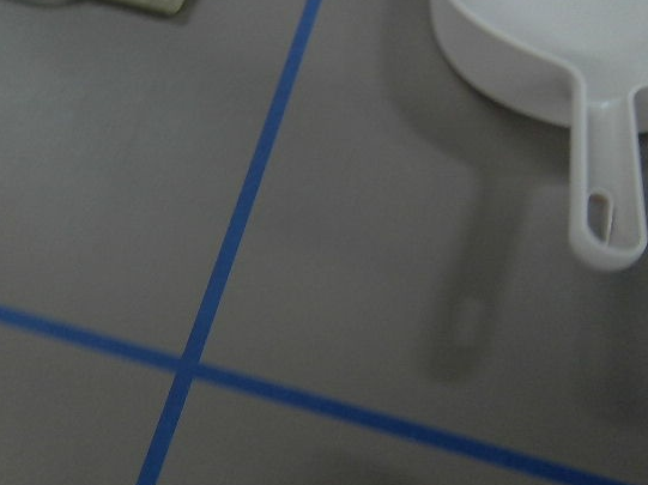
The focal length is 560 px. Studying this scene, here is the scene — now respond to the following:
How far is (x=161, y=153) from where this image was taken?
0.357m

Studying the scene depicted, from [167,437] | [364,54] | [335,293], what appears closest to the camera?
[167,437]

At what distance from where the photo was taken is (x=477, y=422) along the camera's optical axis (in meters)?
0.305

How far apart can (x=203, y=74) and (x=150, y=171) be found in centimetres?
7.8

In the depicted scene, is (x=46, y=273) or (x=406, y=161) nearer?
(x=46, y=273)

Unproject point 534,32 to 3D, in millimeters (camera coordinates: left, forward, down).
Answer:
(-146, 391, -146)

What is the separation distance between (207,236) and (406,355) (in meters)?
0.138

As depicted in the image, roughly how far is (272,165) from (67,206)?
0.128 meters

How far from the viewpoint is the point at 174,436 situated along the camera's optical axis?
29.8 cm

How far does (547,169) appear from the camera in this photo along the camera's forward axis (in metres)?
0.360

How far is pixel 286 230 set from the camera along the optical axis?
34.0 cm

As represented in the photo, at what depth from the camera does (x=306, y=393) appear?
0.307m

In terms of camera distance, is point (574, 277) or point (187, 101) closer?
point (574, 277)

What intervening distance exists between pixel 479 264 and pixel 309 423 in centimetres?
13.7

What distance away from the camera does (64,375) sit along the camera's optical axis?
307 millimetres

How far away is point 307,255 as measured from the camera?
1.099 ft

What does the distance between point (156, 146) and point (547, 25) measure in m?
0.281

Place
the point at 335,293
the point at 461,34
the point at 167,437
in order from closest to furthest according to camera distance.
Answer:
the point at 167,437 < the point at 335,293 < the point at 461,34

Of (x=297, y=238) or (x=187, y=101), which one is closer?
(x=297, y=238)

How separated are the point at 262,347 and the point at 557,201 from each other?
0.670 feet

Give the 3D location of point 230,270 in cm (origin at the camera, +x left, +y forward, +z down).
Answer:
(5.6, 33.1, 1.6)

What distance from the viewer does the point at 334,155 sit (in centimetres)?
36.0

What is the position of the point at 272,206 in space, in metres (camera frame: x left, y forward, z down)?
(0.032, 0.346, -0.022)
